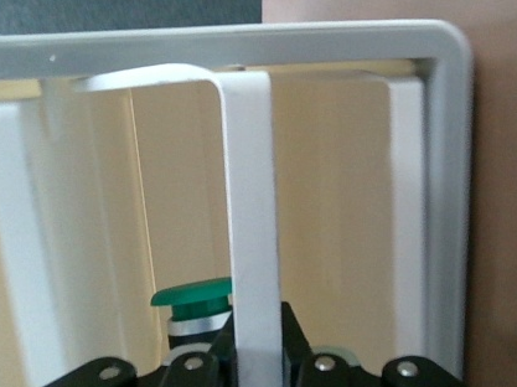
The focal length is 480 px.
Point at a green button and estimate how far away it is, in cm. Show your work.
Position in the image: (198, 299)
Edges: (189, 283), (196, 317)
Apparent size = √((196 - 189)² + (317 - 283)²) = 35 px
Actual size ≈ 1.5 cm
Distance from the camera = focal length · actual size / apparent size = 480 · 1.5 / 35 = 20.6 cm
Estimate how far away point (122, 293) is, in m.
0.24
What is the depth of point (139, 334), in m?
0.25
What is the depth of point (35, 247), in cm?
14.8
